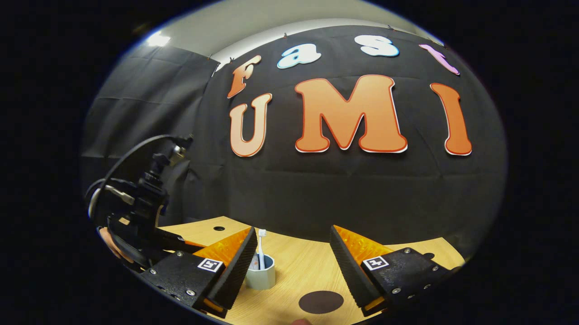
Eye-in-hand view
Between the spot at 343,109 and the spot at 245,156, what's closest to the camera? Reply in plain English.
It looks like the spot at 343,109 is nearer.
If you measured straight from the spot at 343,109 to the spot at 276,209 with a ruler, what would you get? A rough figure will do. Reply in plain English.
Roughly 47 centimeters.
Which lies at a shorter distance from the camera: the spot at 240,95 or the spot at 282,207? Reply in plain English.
Should be the spot at 282,207.
